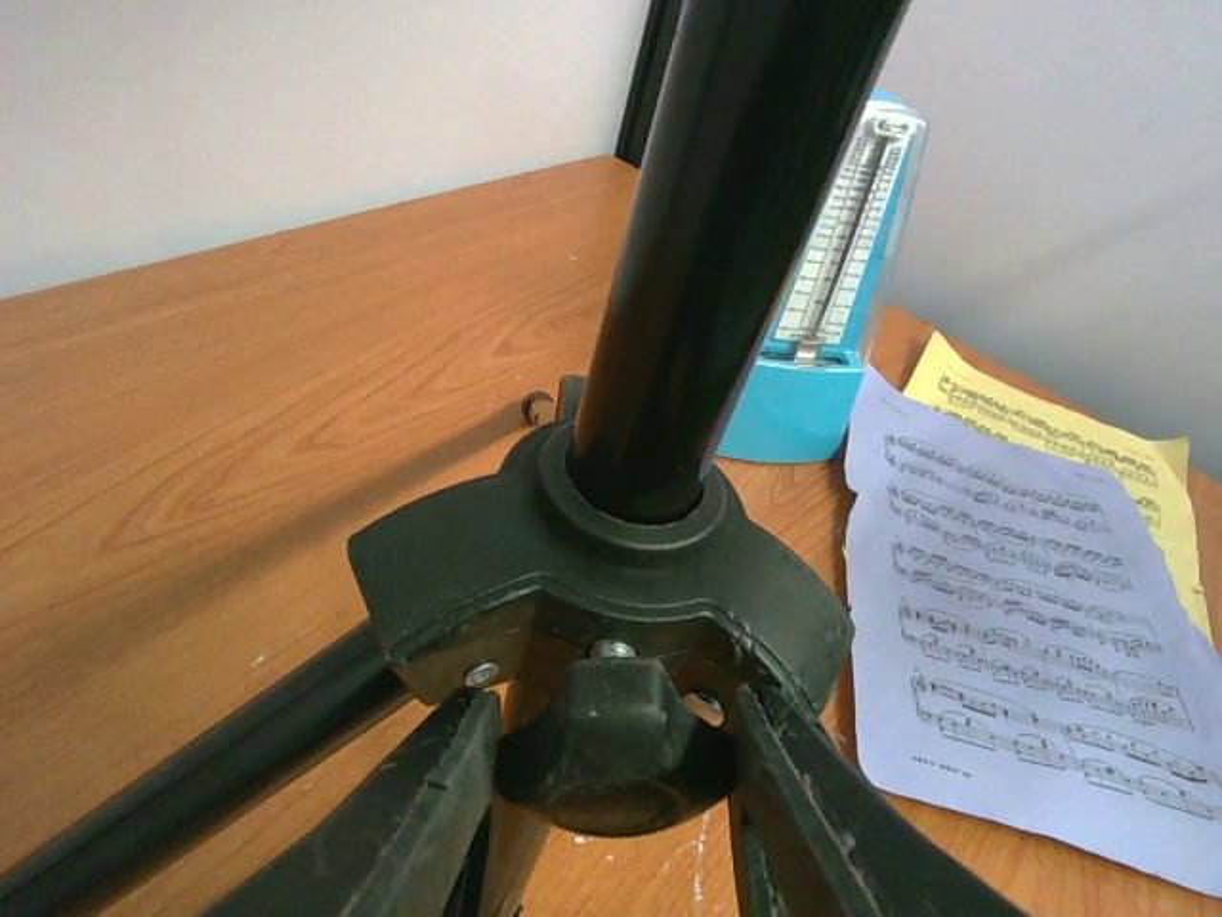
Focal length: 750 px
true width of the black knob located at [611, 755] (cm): 2.1
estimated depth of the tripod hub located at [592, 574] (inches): 3.5
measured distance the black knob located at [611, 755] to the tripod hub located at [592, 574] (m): 0.021
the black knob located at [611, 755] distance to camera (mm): 79
